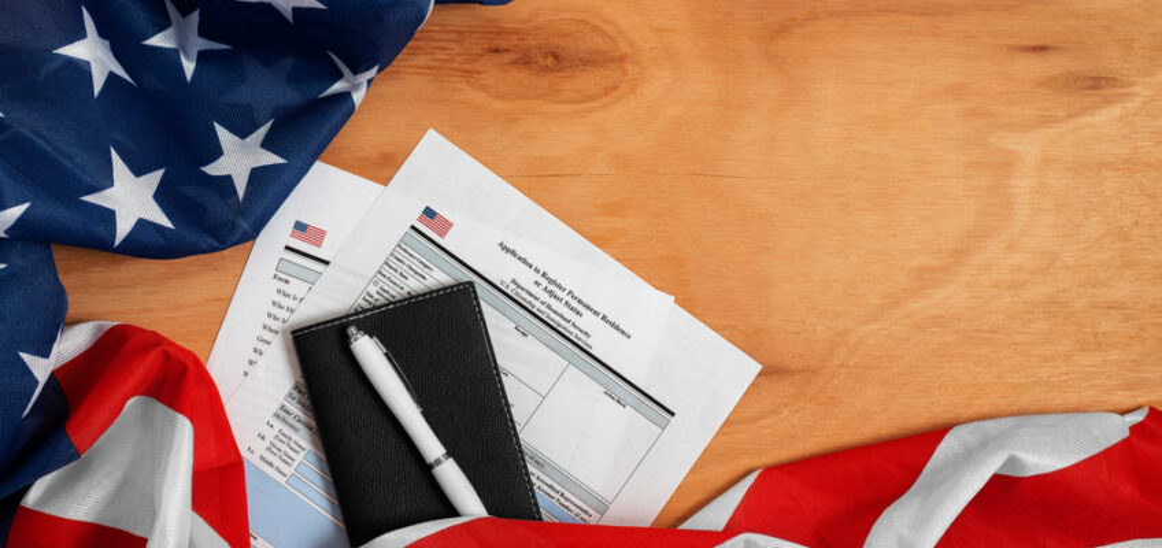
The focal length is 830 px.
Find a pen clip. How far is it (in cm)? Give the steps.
Pixel: (398, 371)
Opposite edges: (374, 336), (422, 410)
Apparent span = √((422 − 374)² + (410 − 336)²) = 88 px
Actual span ≈ 4.6 cm
Depth = focal length × actual span / apparent span = 830 × 4.6 / 88 = 43.4 cm
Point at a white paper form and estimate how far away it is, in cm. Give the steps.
Pixel: (285, 266)
Opposite edges: (214, 381), (345, 173)
Apparent span = √((345 − 214)² + (381 − 173)²) = 246 px
Actual span ≈ 13.1 cm
Depth = focal length × actual span / apparent span = 830 × 13.1 / 246 = 44.2 cm
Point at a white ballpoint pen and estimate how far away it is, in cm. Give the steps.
Pixel: (413, 421)
Opposite edges: (350, 326), (476, 514)
Apparent span = √((476 − 350)² + (514 − 326)²) = 226 px
Actual span ≈ 11.5 cm
Depth = focal length × actual span / apparent span = 830 × 11.5 / 226 = 42.2 cm
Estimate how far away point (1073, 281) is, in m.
0.448
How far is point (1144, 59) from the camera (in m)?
0.445
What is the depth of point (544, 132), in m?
0.441
